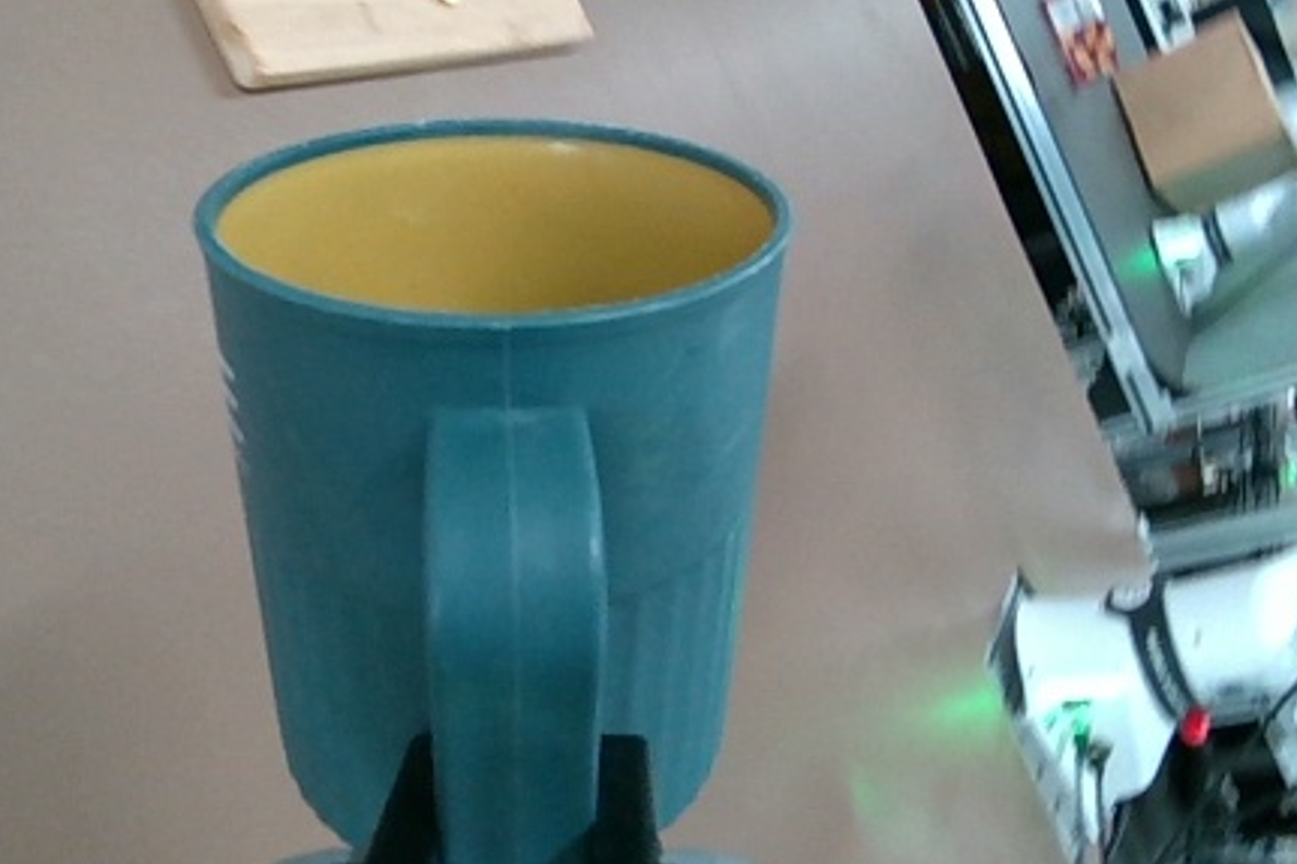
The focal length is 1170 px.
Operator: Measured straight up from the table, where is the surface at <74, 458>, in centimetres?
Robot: 0.0
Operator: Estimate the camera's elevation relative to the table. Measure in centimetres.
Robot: 39.5
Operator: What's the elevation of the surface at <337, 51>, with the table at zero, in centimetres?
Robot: 1.5
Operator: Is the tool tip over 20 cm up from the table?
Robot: yes
